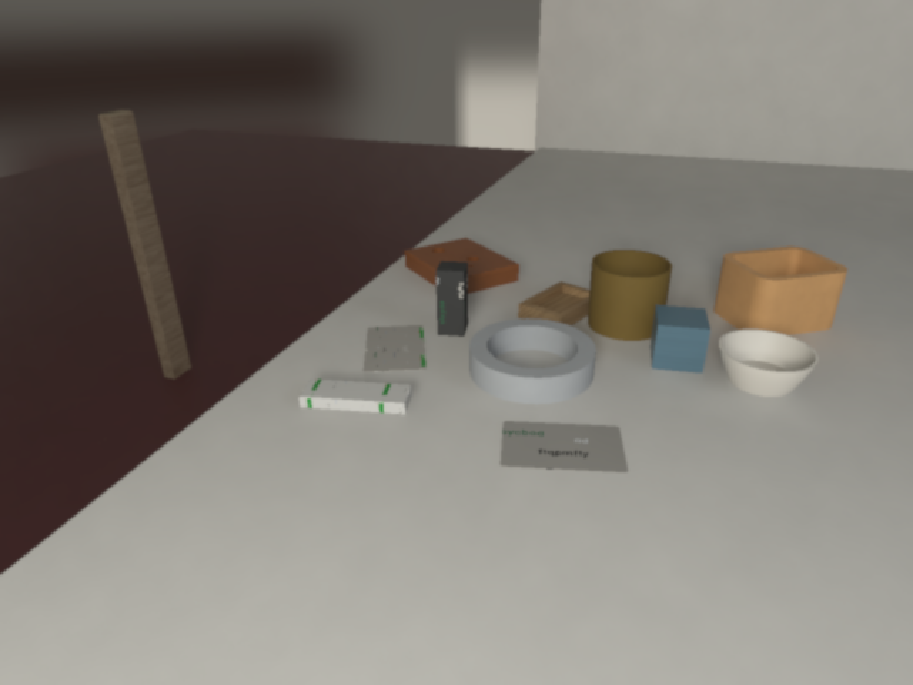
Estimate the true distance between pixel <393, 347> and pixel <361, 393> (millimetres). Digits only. 95
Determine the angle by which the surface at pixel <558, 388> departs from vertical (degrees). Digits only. 0
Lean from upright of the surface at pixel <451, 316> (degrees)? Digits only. 0
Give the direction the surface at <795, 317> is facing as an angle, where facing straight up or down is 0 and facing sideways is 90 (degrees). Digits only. 90
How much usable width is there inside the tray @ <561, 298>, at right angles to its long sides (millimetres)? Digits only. 36
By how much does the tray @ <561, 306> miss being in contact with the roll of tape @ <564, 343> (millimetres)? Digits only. 27
